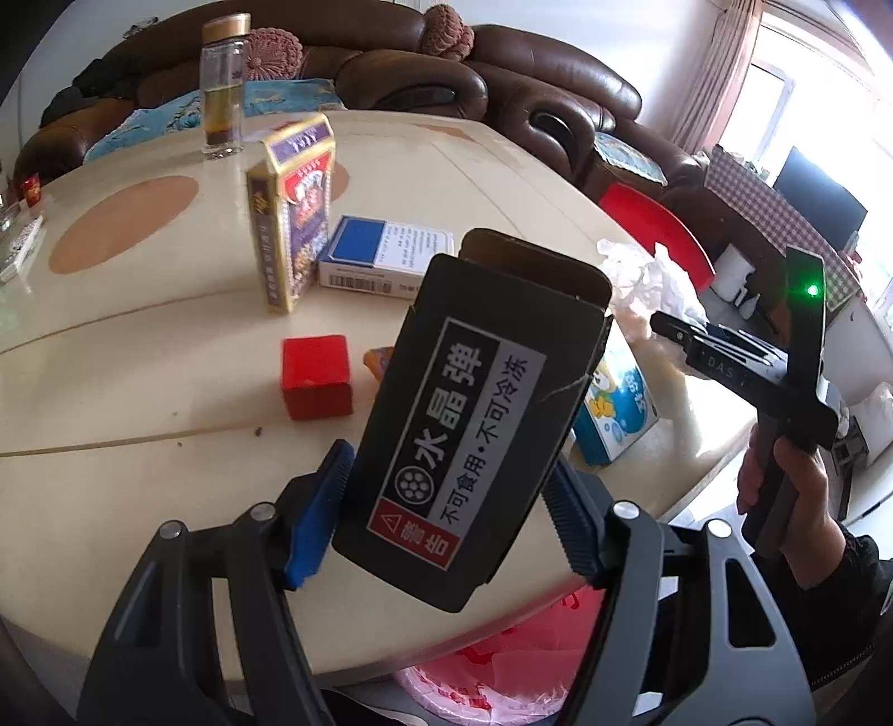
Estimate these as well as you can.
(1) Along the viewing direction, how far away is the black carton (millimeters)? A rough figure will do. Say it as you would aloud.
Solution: Eighty-two millimetres
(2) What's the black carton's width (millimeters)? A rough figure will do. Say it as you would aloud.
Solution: Forty-eight millimetres
